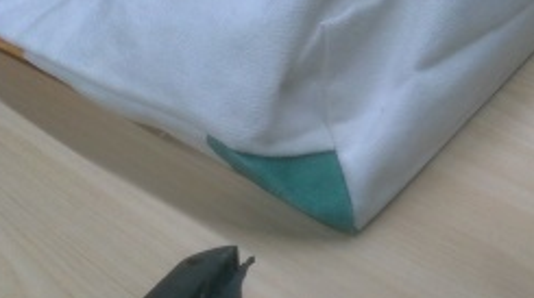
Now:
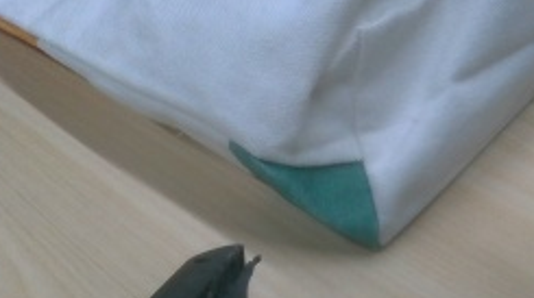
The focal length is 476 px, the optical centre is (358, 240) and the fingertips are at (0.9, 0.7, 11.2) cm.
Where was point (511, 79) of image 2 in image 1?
[473, 66]
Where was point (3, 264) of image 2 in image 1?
[0, 264]
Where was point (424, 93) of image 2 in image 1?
[391, 83]
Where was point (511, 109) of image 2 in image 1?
[478, 96]
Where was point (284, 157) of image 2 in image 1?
[258, 148]
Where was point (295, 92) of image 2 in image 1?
[265, 86]
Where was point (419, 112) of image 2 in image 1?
[386, 100]
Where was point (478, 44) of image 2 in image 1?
[439, 34]
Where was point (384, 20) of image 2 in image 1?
[347, 15]
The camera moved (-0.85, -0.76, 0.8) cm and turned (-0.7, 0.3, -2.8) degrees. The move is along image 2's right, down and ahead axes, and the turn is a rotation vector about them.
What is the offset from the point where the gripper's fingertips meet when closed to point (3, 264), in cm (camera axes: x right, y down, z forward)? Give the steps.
Same point in image 1: (0, 264)
Lens distortion: small
Corrected for the turn = (0, 264) rotated by (0.7, -0.3, 2.8) degrees = (-4, 241)
Parallax in y = 241 - 264 = -23 px
Pixels from centre = 241 - 240 = 1 px
Depth = (focal length · move down - pixels from centre · move ahead) / parallax = (476 · (-0.76) - 1 · 0.8) / (-23) = (-361.76 - 0.8) / (-23) = -362.56 / (-23) = 15.8 cm
Right of the camera = (x - centre x) · depth / focal length = (3 - 358) · 15.8 / 476 = -11.8 cm
Down from the camera = (y - centre y) · depth / focal length = (264 - 240) · 15.8 / 476 = 0.8 cm
From the fingertips = (right, down, depth) - fingertips = (-11.8, 0.8, 15.8) - (0.9, 0.7, 11.2) = (-12.7, 0.1, 4.6) cm
If I closed now, would that point be between the fingertips? no
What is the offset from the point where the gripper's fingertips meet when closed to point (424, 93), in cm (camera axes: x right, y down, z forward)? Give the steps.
Same point in image 1: (391, 83)
Lens distortion: small
Corrected for the turn = (391, 83) rotated by (0.7, -0.3, 2.8) degrees = (396, 78)
Parallax in x = 396 - 424 = -28 px
Pixels from centre = 396 - 358 = 38 px
Depth = (focal length · move right - pixels from centre · move ahead) / parallax = (476 · (-0.85) - 38 · 0.8) / (-28) = (-404.6 - 30.4) / (-28) = -435 / (-28) = 15.5 cm
Right of the camera = (x - centre x) · depth / focal length = (424 - 358) · 15.5 / 476 = 2.1 cm
Down from the camera = (y - centre y) · depth / focal length = (93 - 240) · 15.5 / 476 = -4.8 cm
From the fingertips = (right, down, depth) - fingertips = (2.1, -4.8, 15.5) - (0.9, 0.7, 11.2) = (1.2, -5.5, 4.3) cm
If I closed now, would that point be between the fingertips? no
